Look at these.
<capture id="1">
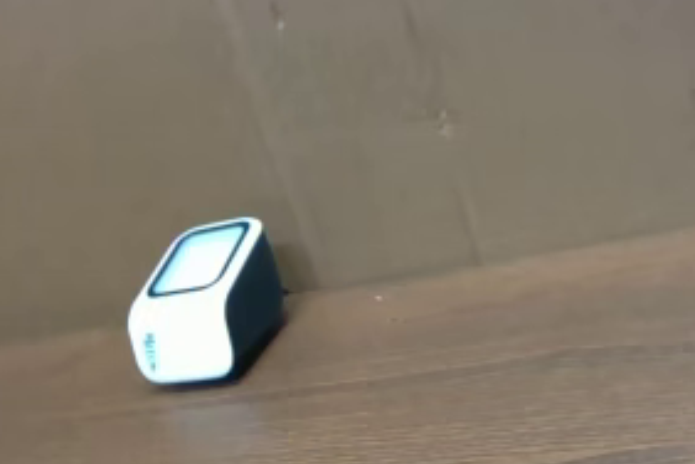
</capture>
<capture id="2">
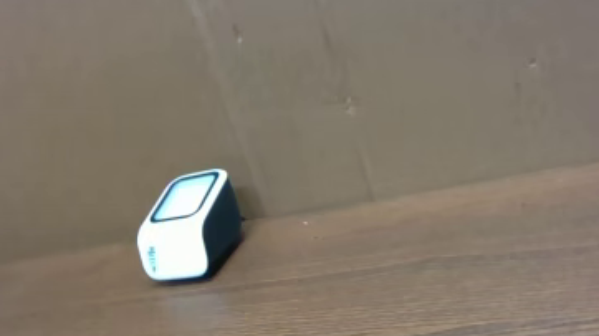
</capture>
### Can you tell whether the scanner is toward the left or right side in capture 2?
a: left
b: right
a

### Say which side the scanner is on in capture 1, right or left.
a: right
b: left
b

